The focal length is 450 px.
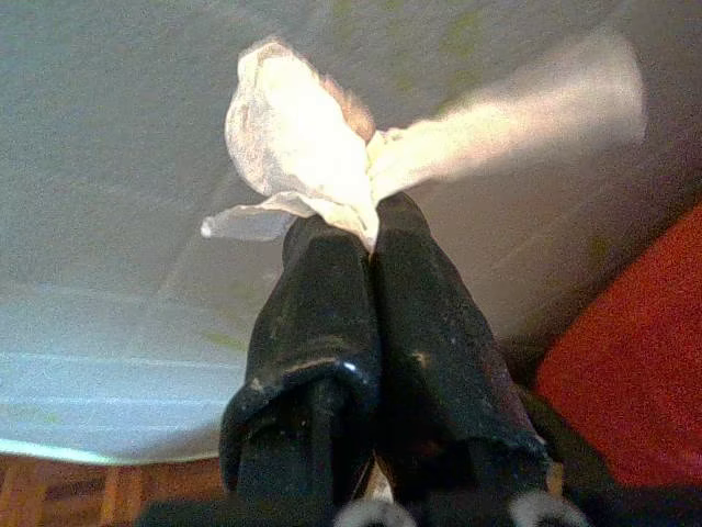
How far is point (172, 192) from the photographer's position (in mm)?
204

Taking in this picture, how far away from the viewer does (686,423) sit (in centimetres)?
26.9

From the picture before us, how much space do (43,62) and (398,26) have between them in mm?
121

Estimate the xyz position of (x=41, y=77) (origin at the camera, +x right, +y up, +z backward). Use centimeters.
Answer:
(-10.6, 6.3, -15.1)

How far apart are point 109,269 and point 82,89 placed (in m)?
0.120

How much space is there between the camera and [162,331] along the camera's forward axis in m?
0.322

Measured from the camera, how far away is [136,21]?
0.462ft

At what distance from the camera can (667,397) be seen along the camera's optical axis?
0.271 meters

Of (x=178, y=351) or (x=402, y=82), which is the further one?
(x=178, y=351)

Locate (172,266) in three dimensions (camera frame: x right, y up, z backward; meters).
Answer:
(-0.102, -0.003, -0.253)

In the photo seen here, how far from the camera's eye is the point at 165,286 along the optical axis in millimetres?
271

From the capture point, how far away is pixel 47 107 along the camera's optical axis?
160 millimetres

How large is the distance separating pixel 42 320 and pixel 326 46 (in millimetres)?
257

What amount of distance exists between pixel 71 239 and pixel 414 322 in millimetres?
222

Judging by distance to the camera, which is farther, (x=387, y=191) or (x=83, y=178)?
(x=83, y=178)

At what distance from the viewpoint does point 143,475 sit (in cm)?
83.2

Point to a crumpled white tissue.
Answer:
(302, 142)

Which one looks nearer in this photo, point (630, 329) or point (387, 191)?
point (387, 191)
